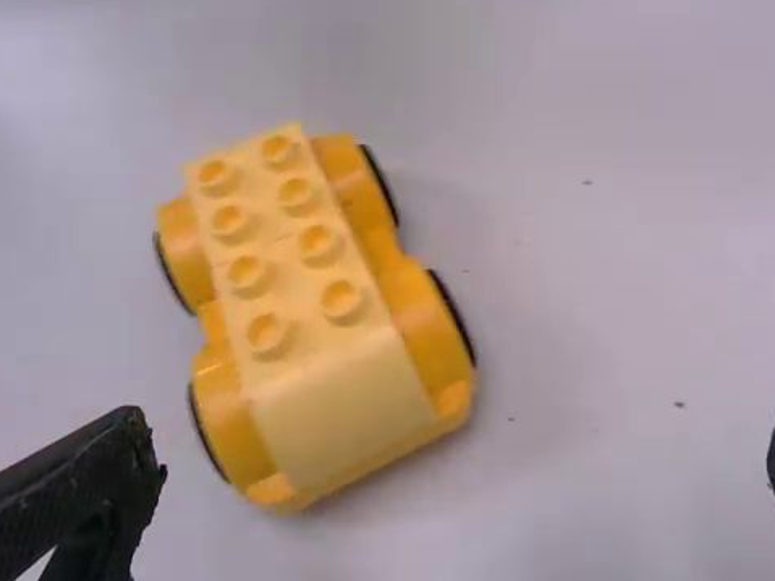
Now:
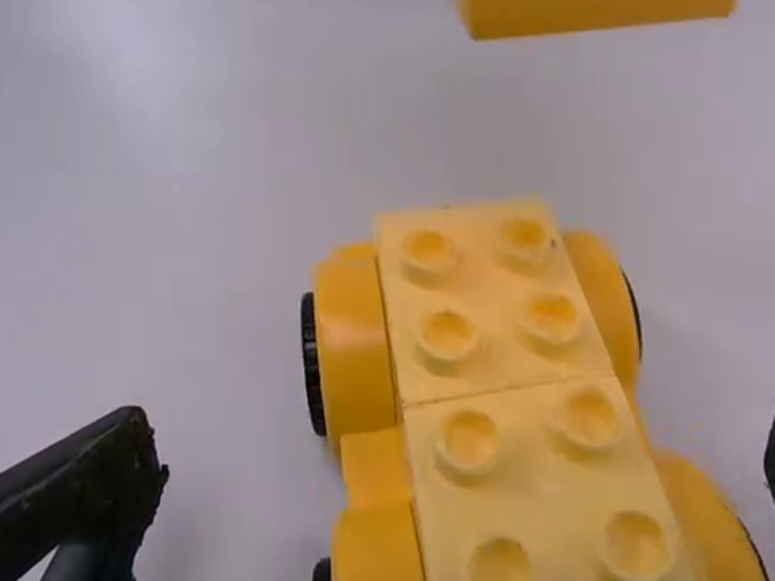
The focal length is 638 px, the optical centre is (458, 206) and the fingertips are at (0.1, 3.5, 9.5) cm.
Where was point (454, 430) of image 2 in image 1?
[235, 270]
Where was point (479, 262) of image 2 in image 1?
[249, 172]
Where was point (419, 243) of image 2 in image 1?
[208, 171]
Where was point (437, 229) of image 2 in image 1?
[220, 159]
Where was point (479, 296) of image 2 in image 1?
[249, 192]
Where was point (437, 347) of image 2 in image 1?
[222, 228]
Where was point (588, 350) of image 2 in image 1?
[321, 205]
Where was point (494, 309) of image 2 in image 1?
[260, 197]
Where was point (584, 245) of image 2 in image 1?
[329, 142]
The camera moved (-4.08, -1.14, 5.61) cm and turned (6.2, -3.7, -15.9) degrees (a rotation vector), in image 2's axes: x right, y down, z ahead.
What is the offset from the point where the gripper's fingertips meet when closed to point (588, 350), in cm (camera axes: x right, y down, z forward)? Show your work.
Match in image 1: (321, 205)
Lens distortion: small
Corrected for the turn = (321, 205) rotated by (-6.2, 3.7, 15.9) degrees = (359, 241)
Shift in x = 359 − 588 = -229 px
Pixels from centre = 359 − 458 = -99 px
Depth = (focal length × move right − pixels from centre × move ahead) ÷ shift = (638 × (-4.08) − (-99) × 5.61) ÷ (-229) = (-2603.04 − (-555.39)) ÷ (-229) = -2047.65 ÷ (-229) = 8.9 cm
Right of the camera = (x − centre x) × depth ÷ focal length = (588 − 458) × 8.9 ÷ 638 = 1.8 cm
Down from the camera = (y − centre y) × depth ÷ focal length = (350 − 206) × 8.9 ÷ 638 = 2.0 cm
From the fingertips = (right, down, depth) − fingertips = (1.8, 2.0, 8.9) − (0.1, 3.5, 9.5) = (1.7, -1.5, -0.6) cm
Between the fingers? maybe
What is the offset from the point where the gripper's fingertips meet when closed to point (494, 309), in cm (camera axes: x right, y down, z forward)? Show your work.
Match in image 1: (260, 197)
Lens distortion: small
Corrected for the turn = (260, 197) rotated by (-6.2, 3.7, 15.9) degrees = (304, 217)
Shift in x = 304 − 494 = -190 px
Pixels from centre = 304 − 458 = -154 px
Depth = (focal length × move right − pixels from centre × move ahead) ÷ shift = (638 × (-4.08) − (-154) × 5.61) ÷ (-190) = (-2603.04 − (-863.94)) ÷ (-190) = -1739.1 ÷ (-190) = 9.2 cm
Right of the camera = (x − centre x) × depth ÷ focal length = (494 − 458) × 9.2 ÷ 638 = 0.5 cm
Down from the camera = (y − centre y) × depth ÷ focal length = (309 − 206) × 9.2 ÷ 638 = 1.5 cm
From the fingertips = (right, down, depth) − fingertips = (0.5, 1.5, 9.2) − (0.1, 3.5, 9.5) = (0.4, -2.0, -0.3) cm
Between the fingers? no
